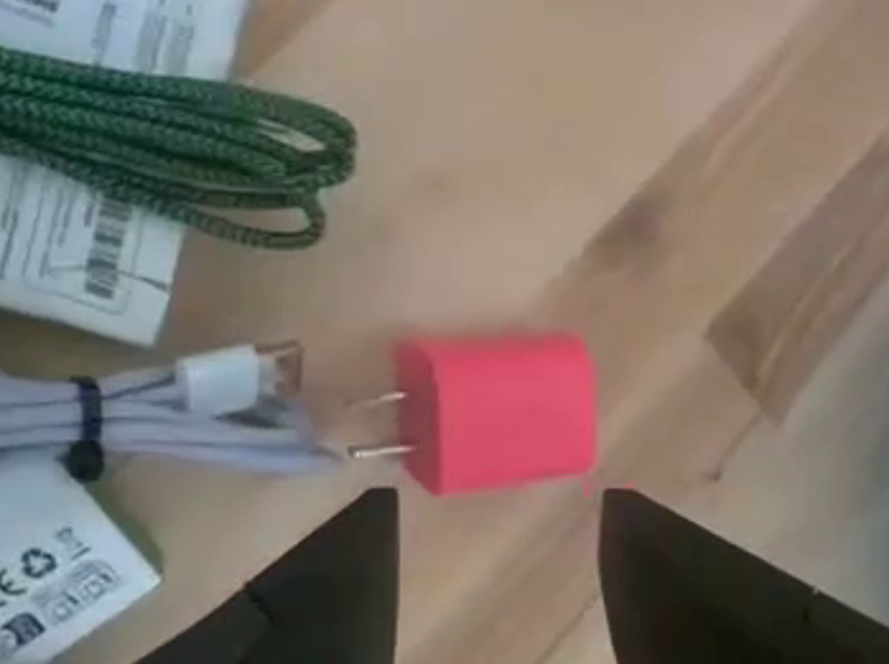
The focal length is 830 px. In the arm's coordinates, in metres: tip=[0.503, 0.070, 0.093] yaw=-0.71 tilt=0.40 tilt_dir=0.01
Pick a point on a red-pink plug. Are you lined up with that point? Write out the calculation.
Red-pink plug: at (492, 410)
Spot straight below the gripper: (342, 412)
Offset right in the picture ≈ 0.026 m
Offset up in the picture ≈ 0.004 m
Picture right, in the arm's axes = (cos(yaw), sin(yaw)) = (cos(-0.71), sin(-0.71)) = (0.758, -0.652)
Picture up, in the arm's axes = (-sin(yaw), cos(yaw)) = (0.652, 0.758)
Move = offset right * picture right + offset up * picture up = 0.026 * (0.758, -0.652) + 0.004 * (0.652, 0.758) = (0.022, -0.014) m
Target = tip + move = (0.503, 0.070) + (0.022, -0.014) = (0.525, 0.056) m
Length of the move = sqrt(0.022^2 + (-0.014)^2) = 0.026 m
Lined up (within 0.02 m)? 0.026 >= 0.02, so no
